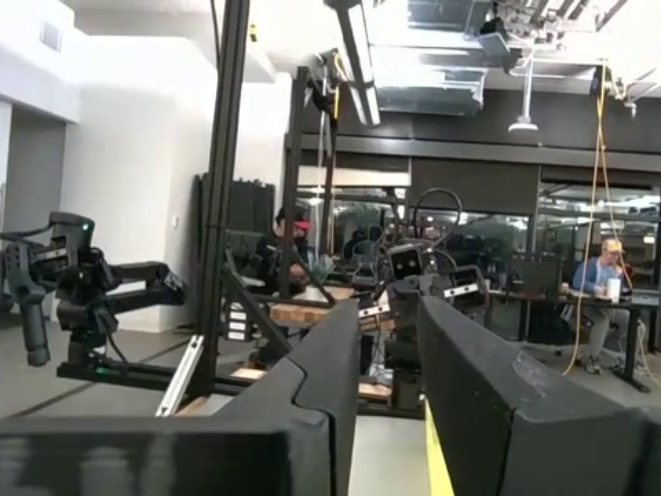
Depth estimate for point <198, 323>, please.
0.79 metres or so.
Depth reading at point <599, 291>?
It's 3.84 metres away.
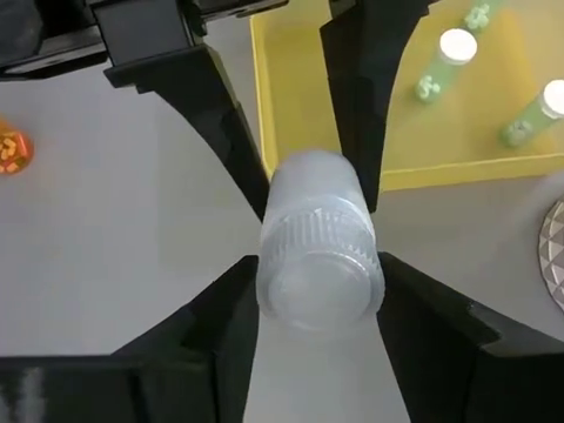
Depth estimate for point <61, 98>, please.
0.33 metres or so.
Depth reading at point <280, 116>?
It's 0.32 metres away.
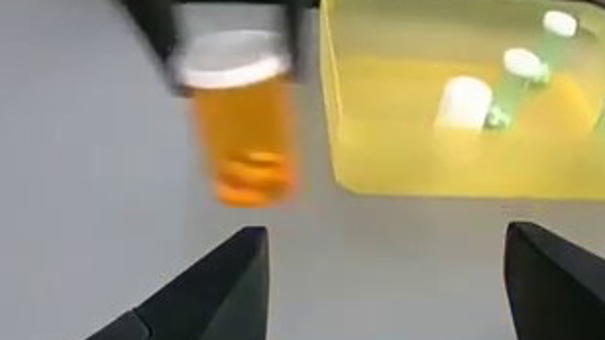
Depth estimate for point <401, 132>, please.
0.39 metres or so.
Depth reading at point <464, 193>?
It's 0.44 metres away.
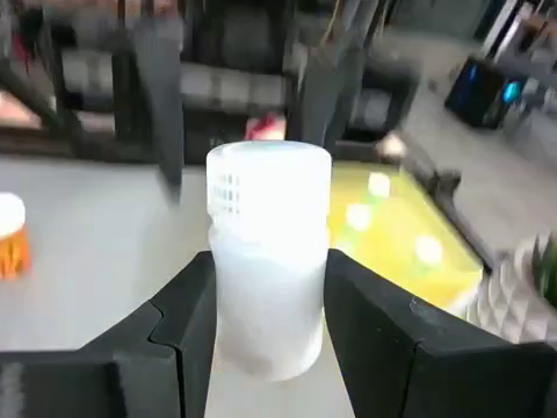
Depth estimate for point <514, 108>, please.
3.29 metres or so.
Depth reading at point <539, 114>?
It's 3.29 metres away.
